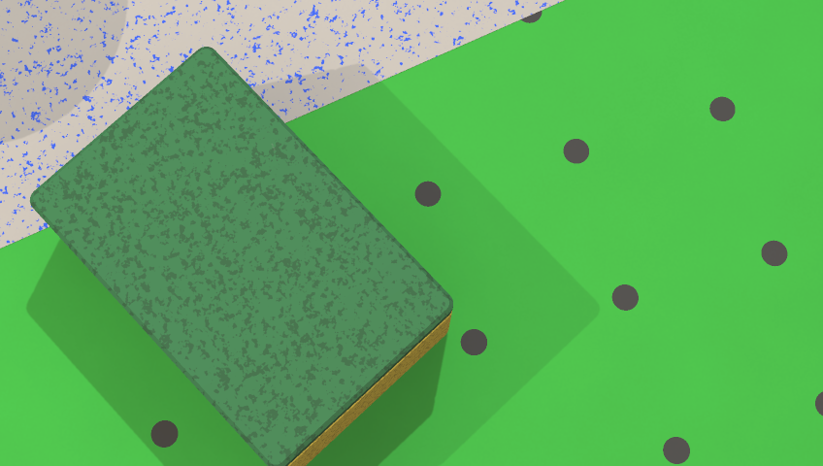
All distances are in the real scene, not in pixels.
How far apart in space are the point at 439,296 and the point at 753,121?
4.33 inches

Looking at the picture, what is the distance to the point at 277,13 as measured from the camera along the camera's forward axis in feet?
1.35

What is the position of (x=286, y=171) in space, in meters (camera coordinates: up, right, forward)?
(0.015, -0.030, 0.362)

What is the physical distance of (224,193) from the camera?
14.22 inches

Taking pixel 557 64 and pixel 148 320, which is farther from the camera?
pixel 557 64

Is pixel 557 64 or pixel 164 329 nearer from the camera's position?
pixel 164 329

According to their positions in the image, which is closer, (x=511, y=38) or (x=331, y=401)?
(x=331, y=401)

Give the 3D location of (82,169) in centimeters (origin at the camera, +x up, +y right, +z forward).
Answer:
(1.5, -8.0, 36.2)

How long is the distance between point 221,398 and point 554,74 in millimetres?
131

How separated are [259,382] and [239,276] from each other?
0.085ft

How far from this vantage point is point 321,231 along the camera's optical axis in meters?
0.36

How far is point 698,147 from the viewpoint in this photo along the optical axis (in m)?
0.41

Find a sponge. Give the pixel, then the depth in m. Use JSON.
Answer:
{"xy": [246, 260], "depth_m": 0.357}

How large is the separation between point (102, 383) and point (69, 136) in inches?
2.69

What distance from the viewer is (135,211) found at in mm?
360

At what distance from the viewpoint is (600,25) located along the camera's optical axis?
0.41m

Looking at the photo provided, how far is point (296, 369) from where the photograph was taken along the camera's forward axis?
35.2 centimetres

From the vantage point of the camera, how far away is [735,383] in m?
0.39
